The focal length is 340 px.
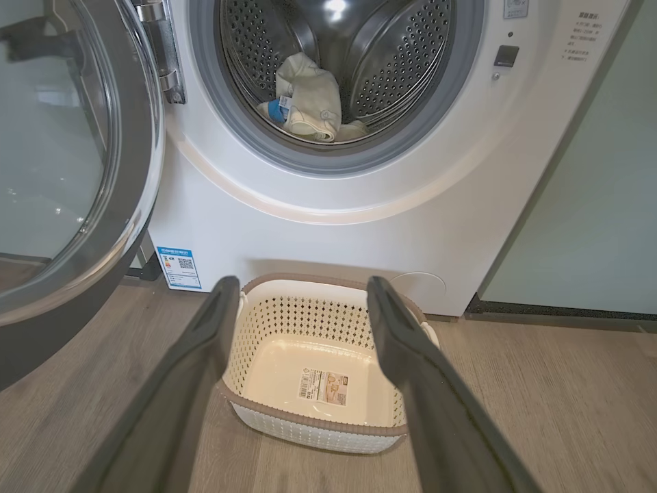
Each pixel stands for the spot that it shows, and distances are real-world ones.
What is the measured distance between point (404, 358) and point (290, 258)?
51.6 centimetres

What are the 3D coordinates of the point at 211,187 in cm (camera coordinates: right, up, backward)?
(-17.5, 8.7, -48.8)

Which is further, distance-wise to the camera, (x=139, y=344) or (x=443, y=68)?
(x=139, y=344)

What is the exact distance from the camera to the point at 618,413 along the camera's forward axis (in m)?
0.565

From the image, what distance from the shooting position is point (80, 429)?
0.498 m

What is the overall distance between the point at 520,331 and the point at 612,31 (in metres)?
0.523

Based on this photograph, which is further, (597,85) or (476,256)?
(476,256)

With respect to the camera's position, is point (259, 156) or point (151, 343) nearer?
point (259, 156)

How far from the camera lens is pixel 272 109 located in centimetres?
52.8

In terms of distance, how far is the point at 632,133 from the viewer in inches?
15.90

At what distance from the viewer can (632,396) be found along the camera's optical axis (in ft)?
1.942

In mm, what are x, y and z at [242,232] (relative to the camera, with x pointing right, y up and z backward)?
(-141, 23, -545)

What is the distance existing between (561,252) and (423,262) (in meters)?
0.207

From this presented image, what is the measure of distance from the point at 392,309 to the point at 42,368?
2.465 feet

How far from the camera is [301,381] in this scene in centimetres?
56.2

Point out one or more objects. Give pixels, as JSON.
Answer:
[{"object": "steel drum", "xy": [402, 61]}]

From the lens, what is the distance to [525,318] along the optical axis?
27.53 inches

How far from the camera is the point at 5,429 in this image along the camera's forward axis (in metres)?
0.489
